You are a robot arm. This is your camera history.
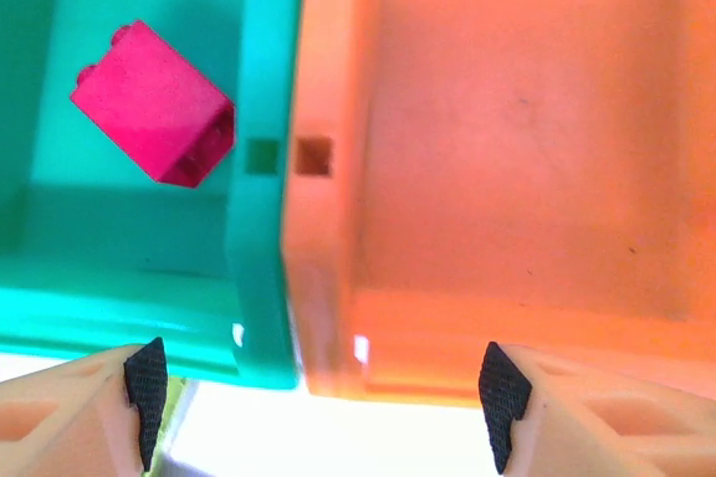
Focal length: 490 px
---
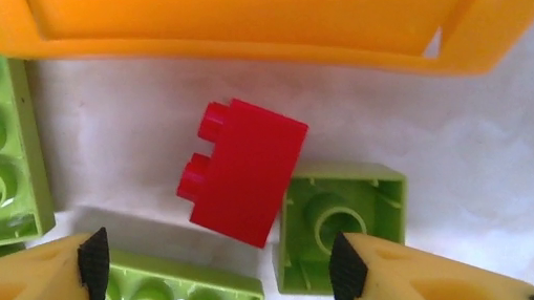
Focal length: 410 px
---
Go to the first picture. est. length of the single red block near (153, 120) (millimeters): 46
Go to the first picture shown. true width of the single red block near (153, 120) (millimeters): 31
